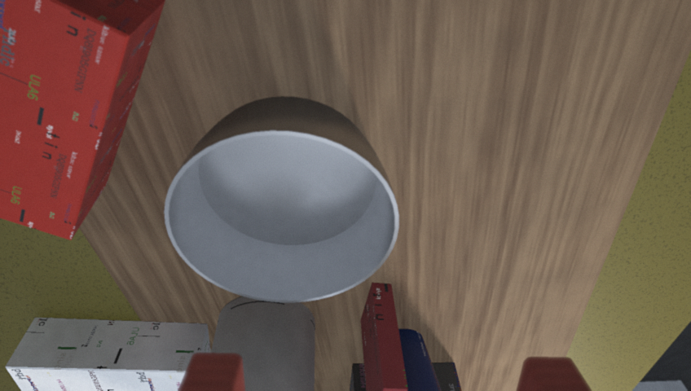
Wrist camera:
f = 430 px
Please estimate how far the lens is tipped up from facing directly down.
39°
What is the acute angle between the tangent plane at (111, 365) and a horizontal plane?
88°
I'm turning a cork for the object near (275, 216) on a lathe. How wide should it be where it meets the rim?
10 cm
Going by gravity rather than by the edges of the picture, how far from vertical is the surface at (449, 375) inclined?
0°
